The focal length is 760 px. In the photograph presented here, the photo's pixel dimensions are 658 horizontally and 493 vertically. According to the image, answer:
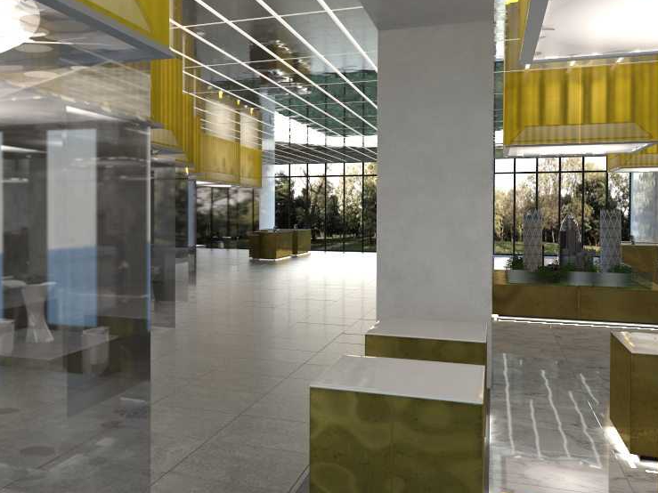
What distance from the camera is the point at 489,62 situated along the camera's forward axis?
12.0 meters

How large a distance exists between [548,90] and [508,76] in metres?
0.92

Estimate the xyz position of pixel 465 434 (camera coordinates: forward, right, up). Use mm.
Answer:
(6204, 964, -1408)

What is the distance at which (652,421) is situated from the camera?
8.85 metres

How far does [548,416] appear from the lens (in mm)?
10711

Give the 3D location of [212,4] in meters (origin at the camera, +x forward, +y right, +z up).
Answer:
(12.01, -1.80, 3.88)

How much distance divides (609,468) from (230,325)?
995 centimetres

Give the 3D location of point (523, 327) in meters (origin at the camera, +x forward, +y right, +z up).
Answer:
(18.90, 4.19, -1.79)

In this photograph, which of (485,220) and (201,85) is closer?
(485,220)

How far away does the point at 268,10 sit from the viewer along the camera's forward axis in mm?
12685

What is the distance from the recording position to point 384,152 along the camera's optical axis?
40.3 feet

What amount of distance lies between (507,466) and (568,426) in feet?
6.76

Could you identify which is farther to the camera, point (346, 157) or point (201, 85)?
point (346, 157)

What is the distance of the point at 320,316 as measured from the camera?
19438 millimetres

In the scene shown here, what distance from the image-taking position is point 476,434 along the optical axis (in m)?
6.19

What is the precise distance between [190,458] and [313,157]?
130 feet

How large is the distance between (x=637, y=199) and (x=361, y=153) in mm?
14865

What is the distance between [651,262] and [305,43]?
1831cm

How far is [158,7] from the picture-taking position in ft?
19.6

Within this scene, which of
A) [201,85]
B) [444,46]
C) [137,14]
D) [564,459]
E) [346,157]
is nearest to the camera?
[137,14]

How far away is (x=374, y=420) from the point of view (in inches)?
249

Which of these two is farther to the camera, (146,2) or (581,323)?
(581,323)

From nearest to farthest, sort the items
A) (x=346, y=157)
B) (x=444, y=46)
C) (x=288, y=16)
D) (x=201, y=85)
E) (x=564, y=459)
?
1. (x=564, y=459)
2. (x=444, y=46)
3. (x=288, y=16)
4. (x=201, y=85)
5. (x=346, y=157)
